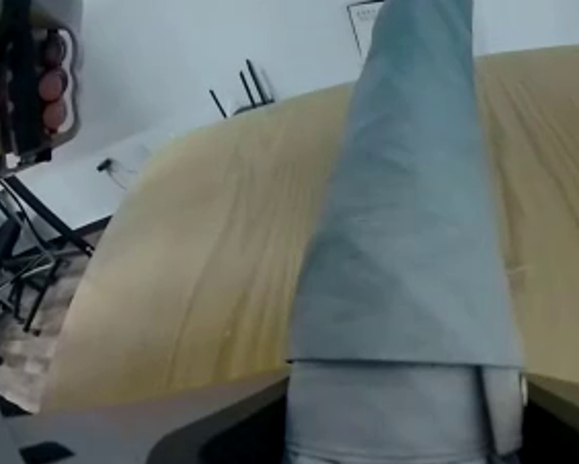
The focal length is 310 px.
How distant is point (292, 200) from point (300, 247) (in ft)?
0.150

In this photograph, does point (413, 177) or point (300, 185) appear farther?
point (300, 185)

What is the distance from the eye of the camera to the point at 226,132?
0.357 meters

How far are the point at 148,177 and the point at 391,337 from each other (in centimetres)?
36.4

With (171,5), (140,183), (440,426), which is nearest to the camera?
(440,426)

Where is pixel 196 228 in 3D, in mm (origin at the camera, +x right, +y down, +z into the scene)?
(-75, -2, 263)

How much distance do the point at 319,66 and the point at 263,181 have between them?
953mm

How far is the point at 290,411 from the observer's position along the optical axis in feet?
0.255

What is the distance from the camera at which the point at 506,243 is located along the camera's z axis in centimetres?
13.1

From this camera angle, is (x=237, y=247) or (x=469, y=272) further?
(x=237, y=247)

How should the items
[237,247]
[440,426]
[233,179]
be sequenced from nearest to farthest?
[440,426], [237,247], [233,179]

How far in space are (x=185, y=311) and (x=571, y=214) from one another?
24.2 cm

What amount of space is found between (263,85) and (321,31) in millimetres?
308

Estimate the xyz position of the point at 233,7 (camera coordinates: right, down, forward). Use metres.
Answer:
(-0.236, -0.726, 0.950)

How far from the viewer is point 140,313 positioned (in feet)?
0.763

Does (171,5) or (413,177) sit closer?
(413,177)

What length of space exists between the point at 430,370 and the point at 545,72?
0.296 metres

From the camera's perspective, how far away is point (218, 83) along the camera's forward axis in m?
1.216

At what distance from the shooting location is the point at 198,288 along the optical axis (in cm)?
21.9

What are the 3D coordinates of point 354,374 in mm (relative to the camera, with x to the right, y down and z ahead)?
(14, 35, 73)

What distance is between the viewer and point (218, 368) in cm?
17.2

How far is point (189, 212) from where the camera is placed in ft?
0.927

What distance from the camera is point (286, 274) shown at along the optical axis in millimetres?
190
